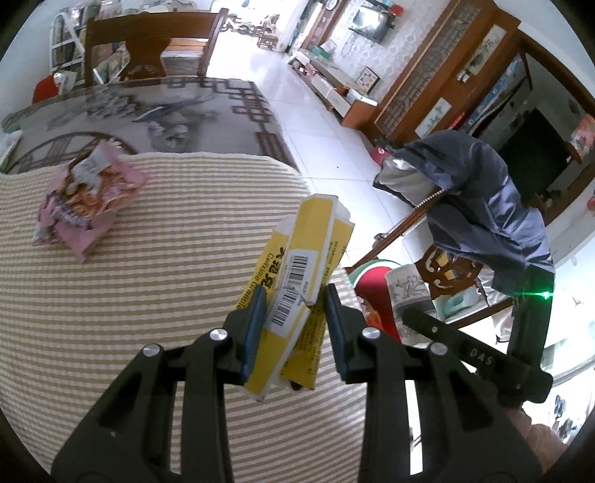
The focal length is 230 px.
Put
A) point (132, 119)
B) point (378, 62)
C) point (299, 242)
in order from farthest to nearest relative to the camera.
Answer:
point (378, 62) → point (132, 119) → point (299, 242)

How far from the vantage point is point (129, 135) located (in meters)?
0.291

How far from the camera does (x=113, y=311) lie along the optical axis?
16.8 cm

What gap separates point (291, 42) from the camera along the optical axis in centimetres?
336.6

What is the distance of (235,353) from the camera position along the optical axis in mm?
71

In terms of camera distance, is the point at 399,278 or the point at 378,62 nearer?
the point at 399,278

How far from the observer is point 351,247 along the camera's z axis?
138.0 centimetres

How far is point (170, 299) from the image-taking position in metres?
0.203

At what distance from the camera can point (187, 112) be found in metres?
0.372

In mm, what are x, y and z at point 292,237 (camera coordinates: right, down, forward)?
(-2, 2, 127)

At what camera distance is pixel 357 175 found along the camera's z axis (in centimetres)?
184.5

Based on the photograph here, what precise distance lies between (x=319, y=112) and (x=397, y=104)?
872mm

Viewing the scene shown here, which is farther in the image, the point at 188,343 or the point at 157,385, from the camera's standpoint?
the point at 188,343

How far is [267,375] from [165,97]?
536 mm

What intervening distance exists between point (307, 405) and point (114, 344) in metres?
0.208

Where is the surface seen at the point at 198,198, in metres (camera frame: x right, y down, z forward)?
(-0.127, -0.045, 0.278)

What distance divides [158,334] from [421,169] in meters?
0.613

